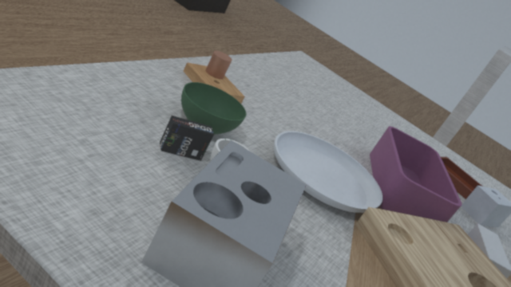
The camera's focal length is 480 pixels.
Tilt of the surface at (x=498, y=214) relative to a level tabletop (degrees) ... 90
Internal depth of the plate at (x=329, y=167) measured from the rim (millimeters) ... 17
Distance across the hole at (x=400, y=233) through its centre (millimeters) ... 38
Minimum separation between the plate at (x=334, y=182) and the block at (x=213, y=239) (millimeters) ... 106
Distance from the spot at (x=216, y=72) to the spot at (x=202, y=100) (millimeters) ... 117
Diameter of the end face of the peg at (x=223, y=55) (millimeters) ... 34
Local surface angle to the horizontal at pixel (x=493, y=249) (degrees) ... 0
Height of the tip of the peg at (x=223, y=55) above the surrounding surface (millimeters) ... 36
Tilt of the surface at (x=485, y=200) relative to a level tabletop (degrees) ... 89
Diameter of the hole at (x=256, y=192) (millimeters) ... 33
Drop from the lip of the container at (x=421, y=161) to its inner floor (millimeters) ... 58
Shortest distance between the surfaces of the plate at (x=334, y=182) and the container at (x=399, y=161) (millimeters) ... 7
